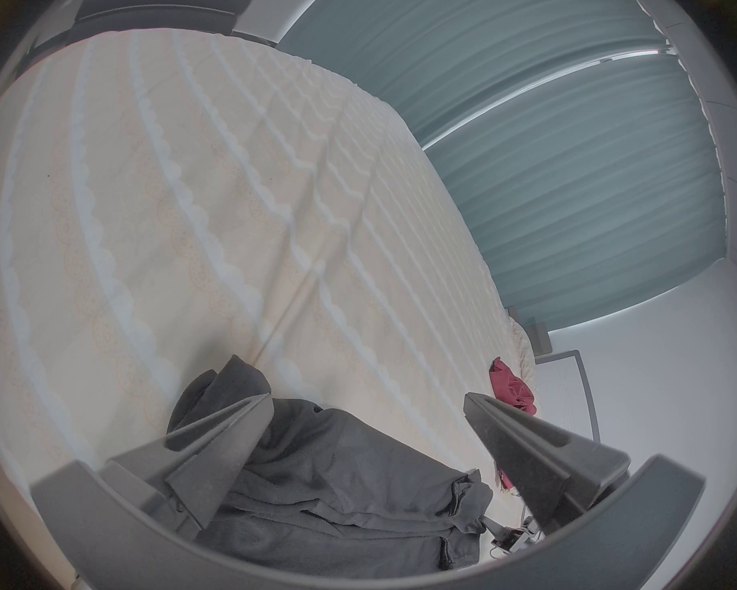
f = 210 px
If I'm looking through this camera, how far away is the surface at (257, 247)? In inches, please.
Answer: 6.6 in from the camera.
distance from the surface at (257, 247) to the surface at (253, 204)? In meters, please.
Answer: About 0.048 m apart.
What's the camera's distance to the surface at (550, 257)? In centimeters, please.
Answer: I'd say 124.5 cm.
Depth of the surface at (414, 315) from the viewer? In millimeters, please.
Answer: 333 mm or so.
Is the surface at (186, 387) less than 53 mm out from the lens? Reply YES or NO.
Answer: NO
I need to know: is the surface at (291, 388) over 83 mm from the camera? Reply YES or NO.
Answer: YES
